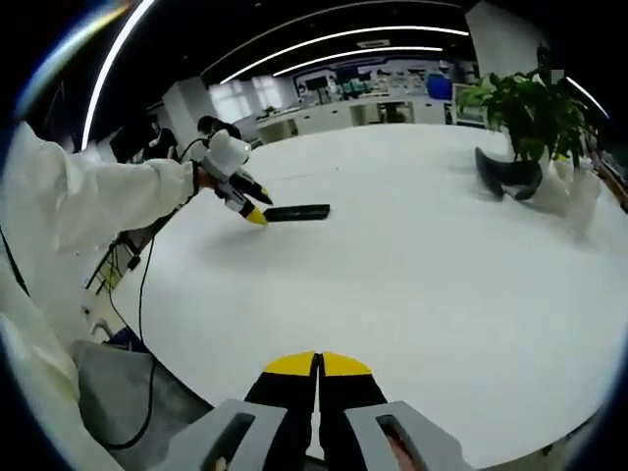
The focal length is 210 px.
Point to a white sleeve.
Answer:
(88, 211)

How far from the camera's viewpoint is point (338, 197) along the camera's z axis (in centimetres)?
43.1

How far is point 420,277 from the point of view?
242 mm

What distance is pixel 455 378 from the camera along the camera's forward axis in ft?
0.471

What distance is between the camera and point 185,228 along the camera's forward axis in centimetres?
58.5

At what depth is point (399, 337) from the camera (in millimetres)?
198

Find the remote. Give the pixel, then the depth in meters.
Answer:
[296,212], 0.414 meters

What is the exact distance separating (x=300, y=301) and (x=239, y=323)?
0.094 metres

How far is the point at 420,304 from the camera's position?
8.54 inches

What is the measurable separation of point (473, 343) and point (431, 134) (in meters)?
0.789

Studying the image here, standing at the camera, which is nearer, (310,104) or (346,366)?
(346,366)

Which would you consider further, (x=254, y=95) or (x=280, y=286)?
(x=254, y=95)

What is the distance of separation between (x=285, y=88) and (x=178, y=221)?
543.5cm

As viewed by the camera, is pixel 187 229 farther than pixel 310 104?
No

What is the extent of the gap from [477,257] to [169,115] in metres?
4.568

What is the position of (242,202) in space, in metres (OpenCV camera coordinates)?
(-0.134, -0.095, 0.361)

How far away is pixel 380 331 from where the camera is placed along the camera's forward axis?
8.30 inches

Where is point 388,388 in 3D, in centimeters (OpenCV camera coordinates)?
(7.1, 13.2, 16.3)

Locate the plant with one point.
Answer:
(530, 108)

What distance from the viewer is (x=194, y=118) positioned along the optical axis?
2.623 m
